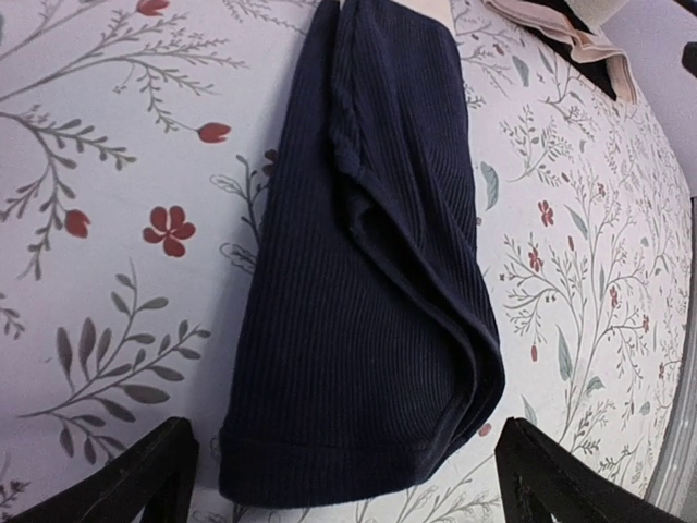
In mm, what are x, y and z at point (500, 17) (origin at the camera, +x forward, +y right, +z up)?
(249, 130, 200)

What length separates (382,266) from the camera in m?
0.127

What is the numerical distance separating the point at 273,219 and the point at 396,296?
0.050m

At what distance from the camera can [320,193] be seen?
0.127m

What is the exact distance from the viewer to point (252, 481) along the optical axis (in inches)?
3.76

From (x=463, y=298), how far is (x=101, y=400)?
129mm

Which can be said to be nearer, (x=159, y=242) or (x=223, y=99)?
(x=159, y=242)

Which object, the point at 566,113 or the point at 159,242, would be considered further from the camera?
the point at 566,113

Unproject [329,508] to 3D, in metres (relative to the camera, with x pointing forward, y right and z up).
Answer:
(0.108, -0.005, -0.087)

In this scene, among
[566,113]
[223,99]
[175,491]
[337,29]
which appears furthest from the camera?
[566,113]

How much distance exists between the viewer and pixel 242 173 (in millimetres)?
124

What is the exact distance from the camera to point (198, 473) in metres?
0.095

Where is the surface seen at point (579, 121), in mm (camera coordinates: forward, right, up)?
(263, 203, 116)

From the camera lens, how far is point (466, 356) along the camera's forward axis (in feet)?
0.433

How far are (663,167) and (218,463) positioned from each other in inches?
24.31

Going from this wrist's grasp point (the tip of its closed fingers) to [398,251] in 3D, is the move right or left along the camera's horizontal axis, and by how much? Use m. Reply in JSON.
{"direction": "right", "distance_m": 0.019}

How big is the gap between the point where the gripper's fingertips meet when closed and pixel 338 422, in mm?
15

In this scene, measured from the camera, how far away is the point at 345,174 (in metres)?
0.129

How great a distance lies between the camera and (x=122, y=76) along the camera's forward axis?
0.111m

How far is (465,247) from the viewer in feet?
0.450

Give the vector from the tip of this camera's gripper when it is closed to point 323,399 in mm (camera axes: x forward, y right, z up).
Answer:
(16, -7, 7)

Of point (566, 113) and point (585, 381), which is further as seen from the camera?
point (566, 113)

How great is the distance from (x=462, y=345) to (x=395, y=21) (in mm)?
156

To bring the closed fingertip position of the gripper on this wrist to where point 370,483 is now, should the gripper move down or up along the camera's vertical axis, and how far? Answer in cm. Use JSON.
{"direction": "down", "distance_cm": 2.3}

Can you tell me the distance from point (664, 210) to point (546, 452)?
1.496ft

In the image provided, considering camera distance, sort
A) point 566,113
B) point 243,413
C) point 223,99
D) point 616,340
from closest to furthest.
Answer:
point 243,413 < point 223,99 < point 616,340 < point 566,113
